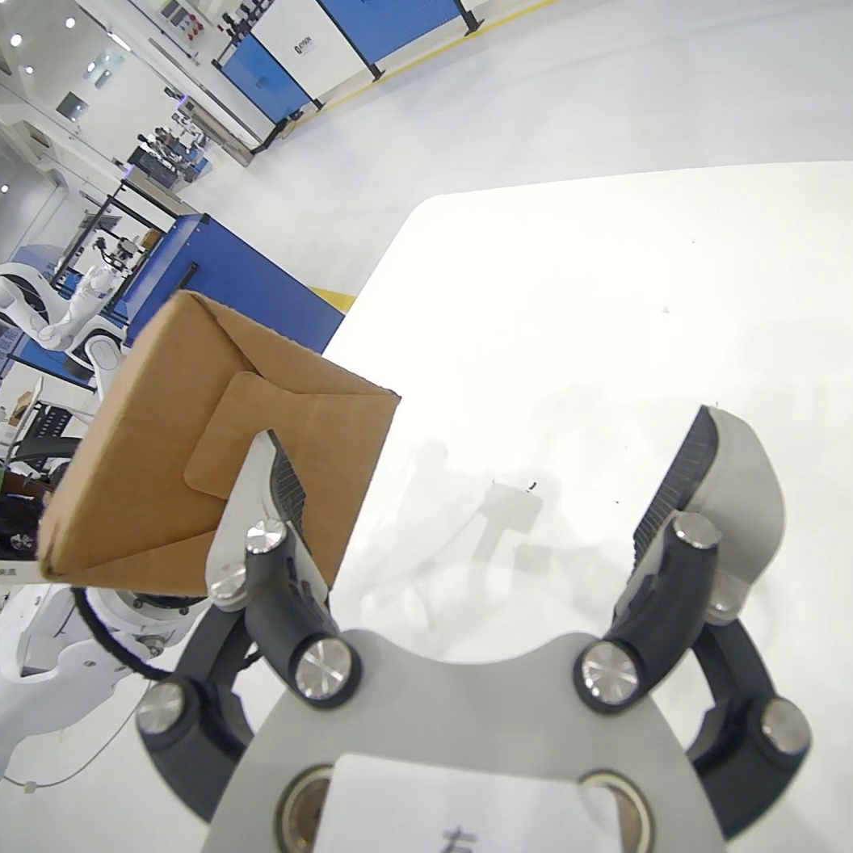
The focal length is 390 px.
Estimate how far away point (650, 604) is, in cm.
6.5
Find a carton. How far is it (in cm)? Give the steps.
Pixel: (200, 451)
Edges: (166, 592), (294, 342)
Apparent span = sqrt((294 - 166)^2 + (592 - 342)^2) = 281 px
Physical span: about 8.6 cm
Distance from the camera = focal length * physical span / apparent span = 390 * 8.6 / 281 = 11.9 cm
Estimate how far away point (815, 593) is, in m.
0.231
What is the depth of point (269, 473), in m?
0.102
